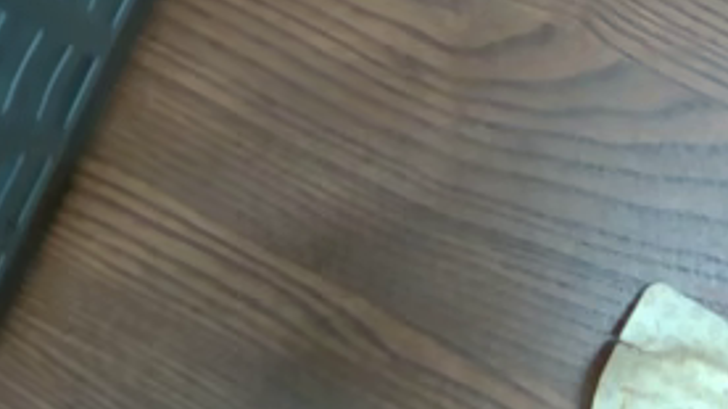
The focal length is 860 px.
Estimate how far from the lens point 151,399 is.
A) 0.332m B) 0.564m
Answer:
A) 0.332m
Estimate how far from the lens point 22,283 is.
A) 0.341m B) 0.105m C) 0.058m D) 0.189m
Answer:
A) 0.341m
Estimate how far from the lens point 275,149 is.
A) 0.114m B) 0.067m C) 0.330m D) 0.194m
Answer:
C) 0.330m
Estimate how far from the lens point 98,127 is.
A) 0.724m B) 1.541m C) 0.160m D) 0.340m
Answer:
D) 0.340m
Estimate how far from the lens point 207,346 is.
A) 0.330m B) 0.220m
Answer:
A) 0.330m
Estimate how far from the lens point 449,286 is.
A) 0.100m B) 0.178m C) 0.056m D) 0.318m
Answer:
D) 0.318m
